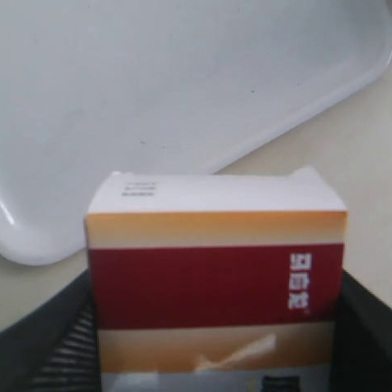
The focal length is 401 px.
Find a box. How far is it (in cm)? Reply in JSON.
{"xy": [215, 278], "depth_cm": 9.0}
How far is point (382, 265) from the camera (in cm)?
24.7
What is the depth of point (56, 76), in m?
0.228
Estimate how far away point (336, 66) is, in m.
0.242
